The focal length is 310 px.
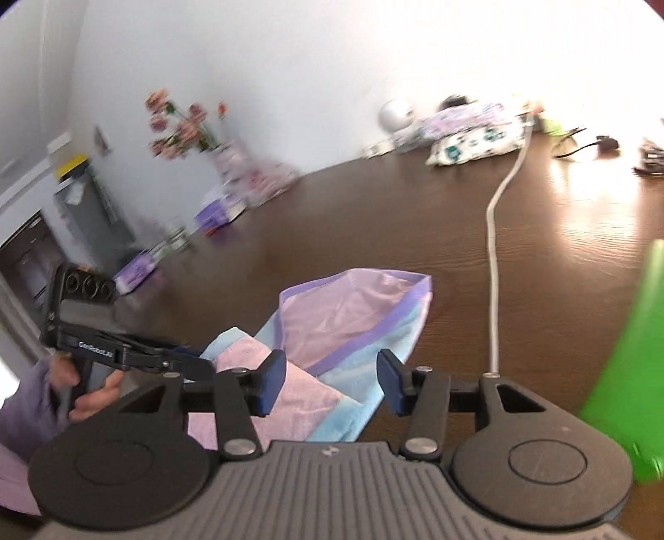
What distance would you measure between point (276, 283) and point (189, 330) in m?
0.157

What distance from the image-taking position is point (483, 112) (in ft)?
1.322

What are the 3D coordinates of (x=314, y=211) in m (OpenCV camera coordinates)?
(-0.037, -0.139, 0.612)

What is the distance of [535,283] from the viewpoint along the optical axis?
0.214m

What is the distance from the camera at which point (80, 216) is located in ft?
7.655

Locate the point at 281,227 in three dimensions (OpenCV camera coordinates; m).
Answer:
(-0.106, -0.111, 0.624)

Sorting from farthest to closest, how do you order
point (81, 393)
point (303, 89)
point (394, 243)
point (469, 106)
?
point (303, 89) > point (469, 106) > point (394, 243) > point (81, 393)

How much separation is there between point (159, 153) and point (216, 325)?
1.049 meters

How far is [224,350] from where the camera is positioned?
0.790 ft

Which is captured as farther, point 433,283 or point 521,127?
point 521,127

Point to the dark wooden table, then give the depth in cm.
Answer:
[560,232], 24.2 cm

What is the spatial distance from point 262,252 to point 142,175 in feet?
6.035

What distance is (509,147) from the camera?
0.413 metres

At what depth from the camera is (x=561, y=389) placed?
0.140 metres

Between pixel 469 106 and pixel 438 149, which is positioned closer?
pixel 469 106

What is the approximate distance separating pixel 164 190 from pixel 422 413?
2063 mm

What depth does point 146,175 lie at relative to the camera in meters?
1.731

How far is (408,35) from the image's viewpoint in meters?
0.556
